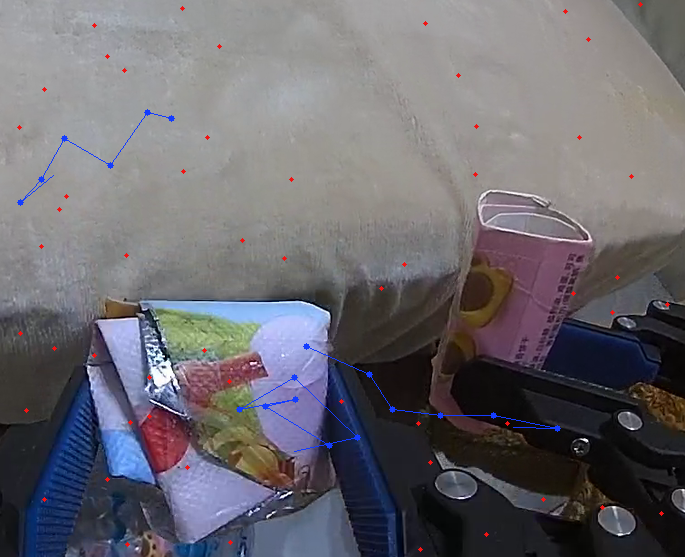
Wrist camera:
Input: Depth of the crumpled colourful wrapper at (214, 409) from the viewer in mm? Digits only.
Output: 98
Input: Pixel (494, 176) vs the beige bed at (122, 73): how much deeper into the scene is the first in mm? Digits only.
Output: 107
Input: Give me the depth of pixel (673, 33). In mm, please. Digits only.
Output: 1150
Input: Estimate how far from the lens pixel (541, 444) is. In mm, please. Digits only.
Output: 134
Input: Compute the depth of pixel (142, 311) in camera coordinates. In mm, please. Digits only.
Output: 102
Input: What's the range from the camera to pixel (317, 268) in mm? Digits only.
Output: 267
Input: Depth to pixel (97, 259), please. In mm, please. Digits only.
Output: 207
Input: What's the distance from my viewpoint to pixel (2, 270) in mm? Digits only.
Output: 186
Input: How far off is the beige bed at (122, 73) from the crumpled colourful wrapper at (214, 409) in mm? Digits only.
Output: 205
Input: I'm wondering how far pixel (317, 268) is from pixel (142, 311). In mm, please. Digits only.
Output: 168
